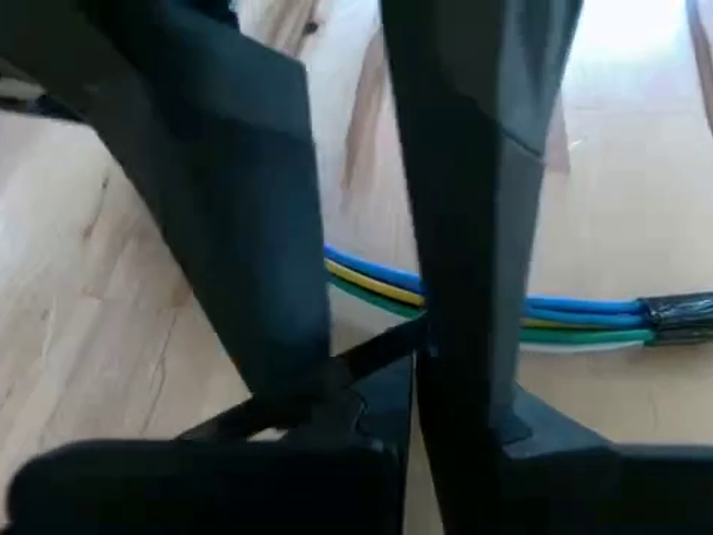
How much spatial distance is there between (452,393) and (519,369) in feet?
0.15

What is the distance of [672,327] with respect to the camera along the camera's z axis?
0.343 ft

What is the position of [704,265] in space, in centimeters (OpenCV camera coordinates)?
(8.8, -0.1, 11.9)

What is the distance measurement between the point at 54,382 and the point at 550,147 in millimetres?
152

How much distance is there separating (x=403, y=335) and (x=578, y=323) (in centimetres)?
4.1

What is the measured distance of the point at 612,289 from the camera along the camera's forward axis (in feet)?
0.39

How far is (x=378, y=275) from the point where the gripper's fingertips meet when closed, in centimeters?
2.5

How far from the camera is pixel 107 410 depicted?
115mm

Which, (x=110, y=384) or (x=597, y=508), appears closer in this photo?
(x=597, y=508)

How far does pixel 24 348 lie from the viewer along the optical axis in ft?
0.41

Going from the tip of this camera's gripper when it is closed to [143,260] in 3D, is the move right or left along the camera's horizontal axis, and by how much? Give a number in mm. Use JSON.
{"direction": "left", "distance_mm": 72}

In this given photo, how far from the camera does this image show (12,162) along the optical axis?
0.16 metres

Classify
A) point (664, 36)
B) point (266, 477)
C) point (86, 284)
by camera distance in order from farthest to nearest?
point (664, 36)
point (86, 284)
point (266, 477)

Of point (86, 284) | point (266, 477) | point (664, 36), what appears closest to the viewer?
point (266, 477)

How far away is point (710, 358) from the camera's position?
0.354 ft

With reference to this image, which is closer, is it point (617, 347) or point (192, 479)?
point (192, 479)

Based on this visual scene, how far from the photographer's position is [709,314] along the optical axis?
0.10 metres

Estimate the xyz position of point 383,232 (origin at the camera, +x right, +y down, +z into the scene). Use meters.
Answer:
(0.008, -0.010, 0.136)

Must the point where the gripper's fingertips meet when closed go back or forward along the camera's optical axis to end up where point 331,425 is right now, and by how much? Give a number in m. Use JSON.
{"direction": "back", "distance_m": 0.046}

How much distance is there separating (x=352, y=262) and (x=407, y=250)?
16 millimetres

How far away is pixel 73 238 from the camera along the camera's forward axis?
0.470ft

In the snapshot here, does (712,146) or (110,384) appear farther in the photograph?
(712,146)

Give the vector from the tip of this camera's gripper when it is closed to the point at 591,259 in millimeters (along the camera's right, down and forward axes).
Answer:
(49, -22, 14)

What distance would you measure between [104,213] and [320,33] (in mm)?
110

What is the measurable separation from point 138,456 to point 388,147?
0.13 m

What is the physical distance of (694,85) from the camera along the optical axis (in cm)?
15.5

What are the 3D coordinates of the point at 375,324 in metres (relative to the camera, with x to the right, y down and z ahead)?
(0.005, 0.015, 0.128)
